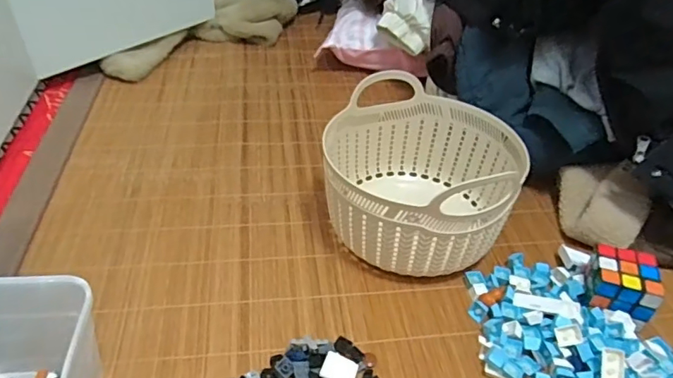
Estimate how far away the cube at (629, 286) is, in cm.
53.9
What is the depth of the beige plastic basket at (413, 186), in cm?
60.5
